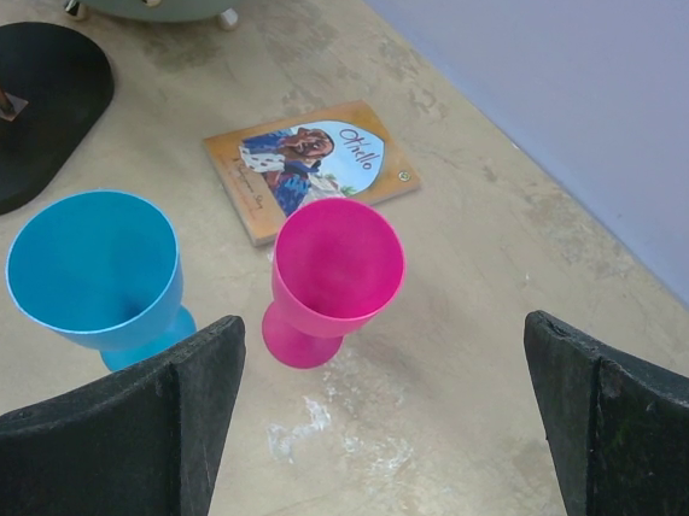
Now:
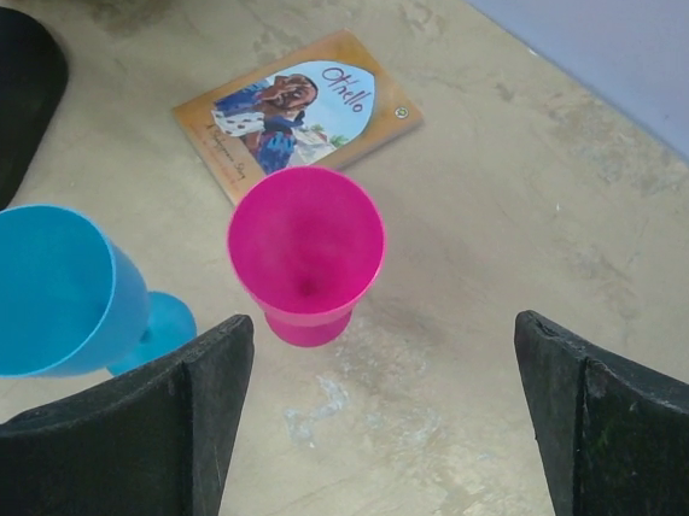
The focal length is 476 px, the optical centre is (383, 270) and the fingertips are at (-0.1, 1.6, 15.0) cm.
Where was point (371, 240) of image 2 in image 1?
[388, 269]
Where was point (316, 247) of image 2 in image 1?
[330, 273]
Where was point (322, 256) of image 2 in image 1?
[333, 281]
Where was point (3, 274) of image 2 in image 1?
[62, 248]
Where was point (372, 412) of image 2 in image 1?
[350, 437]
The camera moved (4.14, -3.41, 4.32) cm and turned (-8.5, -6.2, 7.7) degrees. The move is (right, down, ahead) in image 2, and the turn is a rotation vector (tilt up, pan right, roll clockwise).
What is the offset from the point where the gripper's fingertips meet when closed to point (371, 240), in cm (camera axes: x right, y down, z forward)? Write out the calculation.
Match in image 1: (388, 269)
Lens distortion: small
Corrected for the turn = (388, 269) rotated by (8.5, 6.2, -7.7) degrees = (435, 194)
Shift in x = 435 − 371 = 64 px
Pixels from centre = 435 − 383 = 52 px
Depth = (focal length × move right − pixels from centre × move ahead) / shift = (476 × 4.14 − 52 × 4.32) / 64 = (1970.64 − 224.64) / 64 = 1746 / 64 = 27.3 cm
Right of the camera = (x − centre x) × depth / focal length = (371 − 383) × 27.3 / 476 = -0.7 cm
Down from the camera = (y − centre y) × depth / focal length = (240 − 270) × 27.3 / 476 = -1.7 cm
From the fingertips = (right, down, depth) − fingertips = (-0.7, -1.7, 27.3) − (-0.1, 1.6, 15.0) = (-0.6, -3.3, 12.3) cm
Between the fingers? no
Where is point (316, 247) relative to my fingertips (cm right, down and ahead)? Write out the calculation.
Match in image 1: (330, 273)
Lens distortion: small
Corrected for the turn = (330, 273) rotated by (8.5, 6.2, -7.7) degrees = (378, 206)
Shift in x = 378 − 316 = 62 px
Pixels from centre = 378 − 383 = -5 px
Depth = (focal length × move right − pixels from centre × move ahead) / shift = (476 × 4.14 − (-5) × 4.32) / 62 = (1970.64 − (-21.6)) / 62 = 1992.24 / 62 = 32.1 cm
Right of the camera = (x − centre x) × depth / focal length = (316 − 383) × 32.1 / 476 = -4.5 cm
Down from the camera = (y − centre y) × depth / focal length = (247 − 270) × 32.1 / 476 = -1.6 cm
From the fingertips = (right, down, depth) − fingertips = (-4.5, -1.6, 32.1) − (-0.1, 1.6, 15.0) = (-4.4, -3.2, 17.1) cm
Between the fingers? no
